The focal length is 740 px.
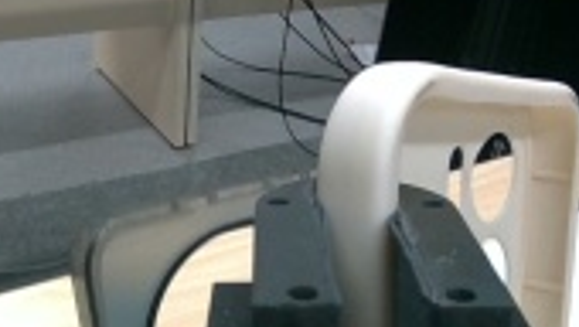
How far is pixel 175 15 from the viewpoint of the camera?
168.4 centimetres

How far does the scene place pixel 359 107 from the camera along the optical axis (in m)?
0.11

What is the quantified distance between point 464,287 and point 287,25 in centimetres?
182.5

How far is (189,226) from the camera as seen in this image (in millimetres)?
154

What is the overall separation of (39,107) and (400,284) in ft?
6.67

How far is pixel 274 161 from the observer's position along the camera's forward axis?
1847 millimetres

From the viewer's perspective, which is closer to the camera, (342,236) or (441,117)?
(342,236)

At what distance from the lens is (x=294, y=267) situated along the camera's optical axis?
0.09m

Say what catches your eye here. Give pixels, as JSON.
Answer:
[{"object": "cream phone case", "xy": [454, 151]}]

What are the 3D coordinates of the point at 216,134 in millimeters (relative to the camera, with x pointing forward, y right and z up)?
(1947, -192, 74)

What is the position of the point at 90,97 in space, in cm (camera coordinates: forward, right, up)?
(207.9, -55.7, 18.4)

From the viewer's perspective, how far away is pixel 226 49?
234.3cm

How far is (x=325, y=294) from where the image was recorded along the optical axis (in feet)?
0.26

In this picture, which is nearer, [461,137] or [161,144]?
[461,137]

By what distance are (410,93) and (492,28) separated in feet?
4.77

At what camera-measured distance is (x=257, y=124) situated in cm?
202.2

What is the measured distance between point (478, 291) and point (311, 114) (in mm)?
2019

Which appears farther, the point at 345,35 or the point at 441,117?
the point at 345,35
